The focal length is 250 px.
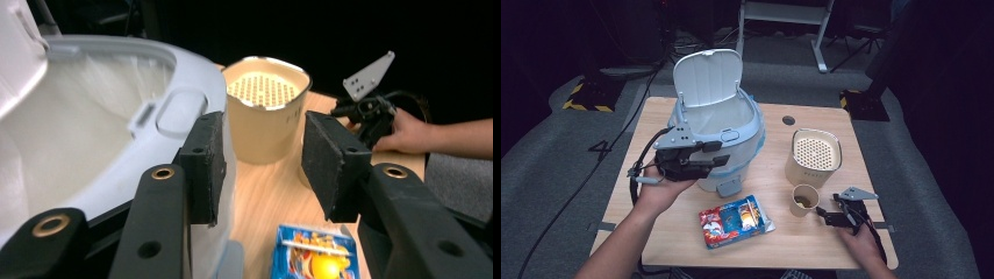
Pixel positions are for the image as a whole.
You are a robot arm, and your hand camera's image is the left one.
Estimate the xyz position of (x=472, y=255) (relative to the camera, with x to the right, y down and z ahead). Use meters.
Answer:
(0.043, 0.022, 0.047)

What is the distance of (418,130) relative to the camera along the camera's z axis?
438 millimetres

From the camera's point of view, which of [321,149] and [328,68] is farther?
[328,68]

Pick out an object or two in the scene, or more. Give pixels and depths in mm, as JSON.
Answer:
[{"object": "packet", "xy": [314, 256], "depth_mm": 280}]

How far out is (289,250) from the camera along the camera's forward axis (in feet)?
0.933

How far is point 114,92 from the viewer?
235 mm

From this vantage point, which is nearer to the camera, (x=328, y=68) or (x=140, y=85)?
(x=140, y=85)

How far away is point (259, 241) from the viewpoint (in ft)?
1.122

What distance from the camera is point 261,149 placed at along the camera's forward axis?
16.37 inches

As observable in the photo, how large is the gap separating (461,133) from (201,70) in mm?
491

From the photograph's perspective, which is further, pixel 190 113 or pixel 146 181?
pixel 190 113

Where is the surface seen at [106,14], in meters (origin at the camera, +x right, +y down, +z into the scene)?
(-0.964, -0.861, 1.719)

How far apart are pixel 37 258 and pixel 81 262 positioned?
10 millimetres

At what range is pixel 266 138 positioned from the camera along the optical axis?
400mm

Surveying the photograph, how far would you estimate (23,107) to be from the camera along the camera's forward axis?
8.09 inches

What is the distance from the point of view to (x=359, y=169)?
0.077 m

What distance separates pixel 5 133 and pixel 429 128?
569 millimetres

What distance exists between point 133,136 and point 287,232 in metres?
0.224
